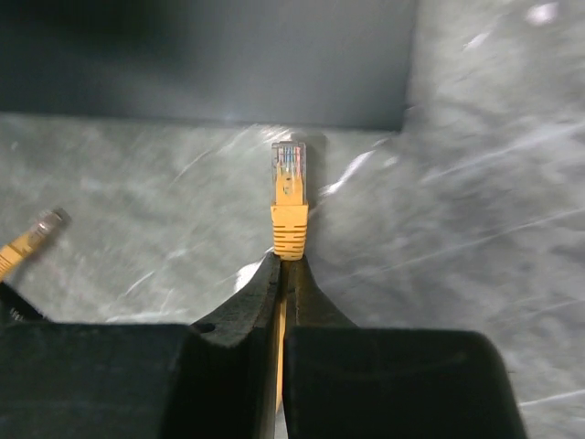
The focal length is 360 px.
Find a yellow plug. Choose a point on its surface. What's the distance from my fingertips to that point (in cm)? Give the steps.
Where the fingertips would meet: pixel (286, 262), depth ≈ 14.9 cm
Yellow plug: pixel (289, 208), depth ≈ 12.6 cm
Forward = object depth - fingertip depth = 12.6 - 14.9 = -2.3 cm
Right of the fingertips ≈ 0.2 cm
Down from the fingertips ≈ -2.2 cm
Total distance = √(forward² + right² + down²) = √((-2.3)² + 0.2² + (-2.2)²) = 3.2 cm
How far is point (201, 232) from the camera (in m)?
0.16
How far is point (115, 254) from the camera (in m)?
0.18
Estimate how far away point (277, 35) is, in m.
0.12
